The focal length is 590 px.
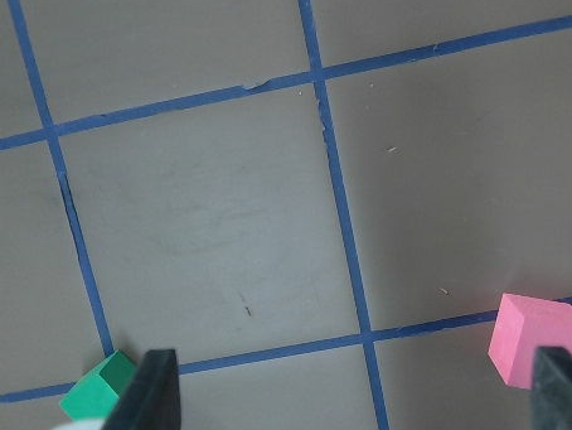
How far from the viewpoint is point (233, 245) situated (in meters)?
0.53

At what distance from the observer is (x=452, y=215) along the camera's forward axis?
505mm

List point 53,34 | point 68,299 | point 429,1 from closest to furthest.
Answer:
1. point 429,1
2. point 53,34
3. point 68,299

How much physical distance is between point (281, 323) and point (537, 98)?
11.58 inches

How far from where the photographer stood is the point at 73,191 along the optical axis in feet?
1.75

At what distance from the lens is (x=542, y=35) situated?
18.53 inches

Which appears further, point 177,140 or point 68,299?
point 68,299

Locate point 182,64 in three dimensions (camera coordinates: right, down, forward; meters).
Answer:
(-0.088, -0.127, 0.502)

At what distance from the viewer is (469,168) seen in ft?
1.63

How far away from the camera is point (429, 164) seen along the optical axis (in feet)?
1.64

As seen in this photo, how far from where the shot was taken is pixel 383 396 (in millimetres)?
542

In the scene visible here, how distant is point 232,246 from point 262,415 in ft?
0.54

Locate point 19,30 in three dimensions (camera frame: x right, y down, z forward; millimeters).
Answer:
(-226, -156, 510)

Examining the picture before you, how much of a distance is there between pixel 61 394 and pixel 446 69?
18.14 inches

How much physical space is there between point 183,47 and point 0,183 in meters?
0.21

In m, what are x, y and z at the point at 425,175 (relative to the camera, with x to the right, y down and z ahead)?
(0.119, -0.034, 0.501)

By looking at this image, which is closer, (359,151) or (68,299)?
(359,151)

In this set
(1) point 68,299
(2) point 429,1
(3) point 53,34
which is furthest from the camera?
(1) point 68,299

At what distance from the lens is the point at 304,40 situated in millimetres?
489

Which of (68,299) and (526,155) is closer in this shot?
(526,155)

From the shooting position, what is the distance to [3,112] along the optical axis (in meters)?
0.52

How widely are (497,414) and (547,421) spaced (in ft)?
1.47

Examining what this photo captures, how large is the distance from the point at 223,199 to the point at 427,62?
0.686ft
